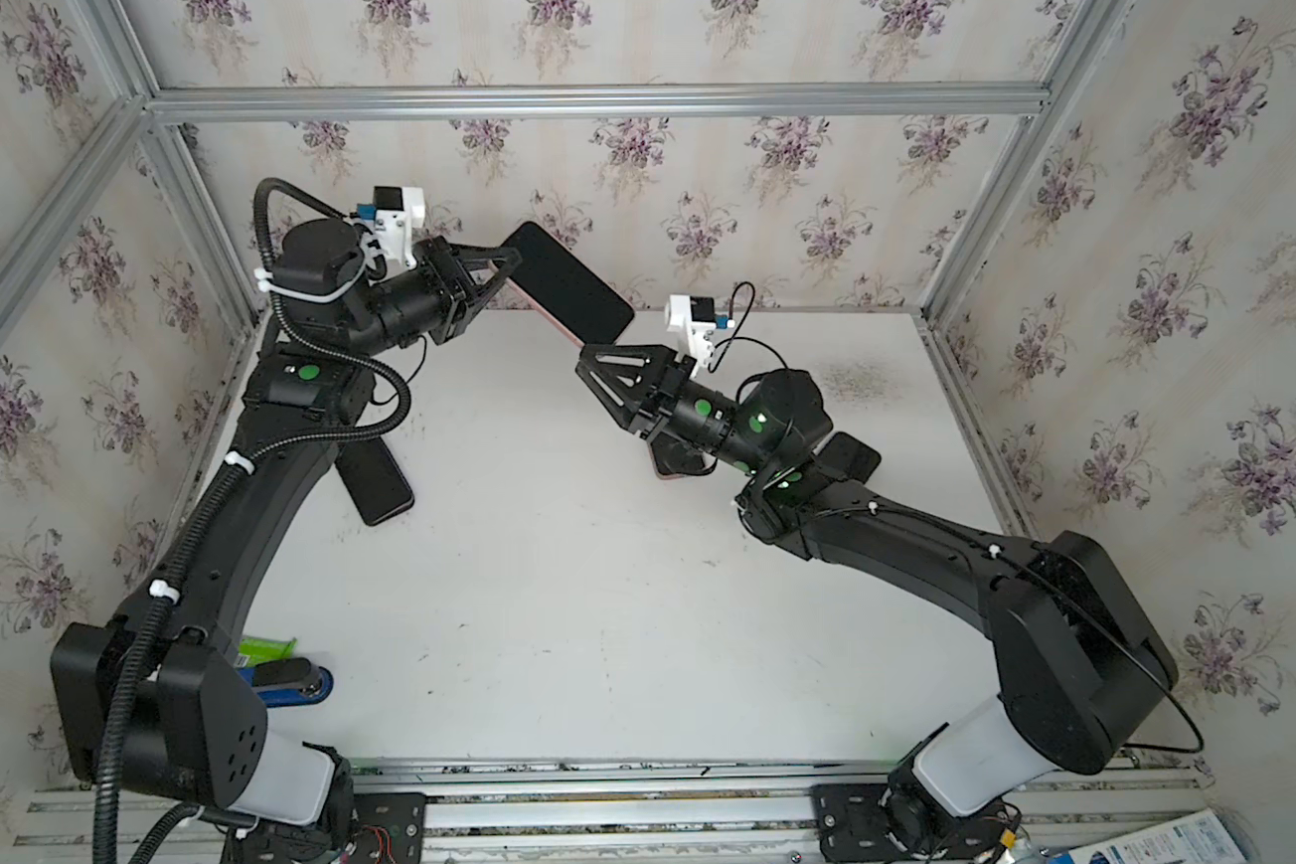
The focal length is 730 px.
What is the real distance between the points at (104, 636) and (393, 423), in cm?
22.2
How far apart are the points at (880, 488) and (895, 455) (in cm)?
7.0
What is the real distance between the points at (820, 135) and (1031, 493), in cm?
60.6
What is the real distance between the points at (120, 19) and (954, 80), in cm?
108.1
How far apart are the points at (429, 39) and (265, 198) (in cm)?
52.7
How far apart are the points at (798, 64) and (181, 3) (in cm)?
81.2
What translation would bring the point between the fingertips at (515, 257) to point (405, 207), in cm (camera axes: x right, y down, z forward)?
-10.0, -4.0, -3.3
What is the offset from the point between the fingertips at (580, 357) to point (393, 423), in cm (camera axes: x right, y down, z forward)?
-14.5, 5.5, -15.6
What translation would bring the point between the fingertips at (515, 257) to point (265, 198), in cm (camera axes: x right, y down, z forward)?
-18.1, -2.0, -14.8
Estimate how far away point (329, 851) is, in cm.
67.0
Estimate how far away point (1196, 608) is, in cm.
79.0
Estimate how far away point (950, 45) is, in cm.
96.5
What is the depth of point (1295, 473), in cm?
69.0
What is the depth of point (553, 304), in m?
0.70
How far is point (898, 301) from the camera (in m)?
1.29
